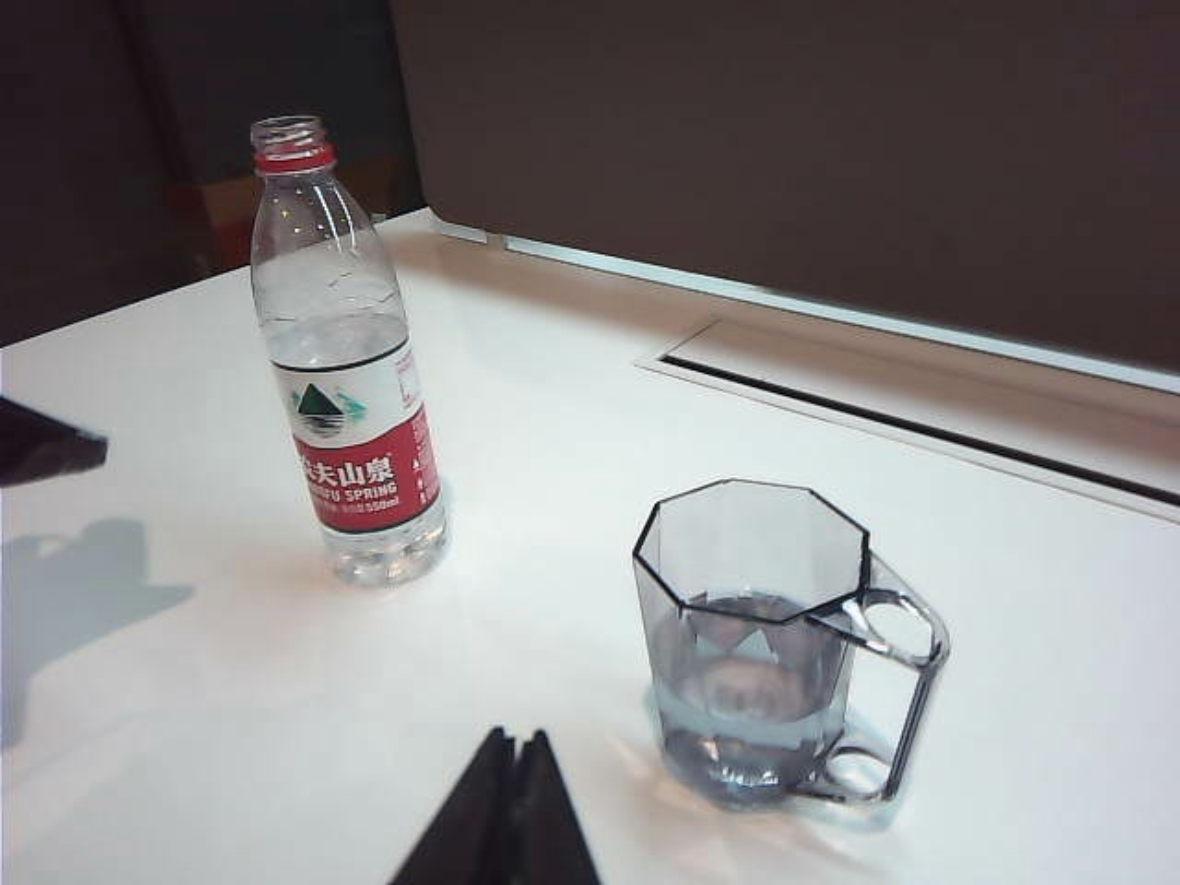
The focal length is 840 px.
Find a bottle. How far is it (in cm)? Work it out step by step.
Location: (329, 308)
Edge pixels: (275, 118), (407, 579)
Apparent size = √((407 - 275)² + (579 - 118)²) = 480 px
Actual size ≈ 22.7 cm
Depth = focal length · actual size / apparent size = 840 · 22.7 / 480 = 39.7 cm
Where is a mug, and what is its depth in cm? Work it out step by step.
Location: (764, 585)
Edge pixels: (786, 485), (799, 794)
Apparent size = √((799 - 786)² + (794 - 485)²) = 309 px
Actual size ≈ 11.3 cm
Depth = focal length · actual size / apparent size = 840 · 11.3 / 309 = 30.7 cm
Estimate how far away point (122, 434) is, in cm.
59.5
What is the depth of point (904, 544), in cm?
44.8
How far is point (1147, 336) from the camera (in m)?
0.556
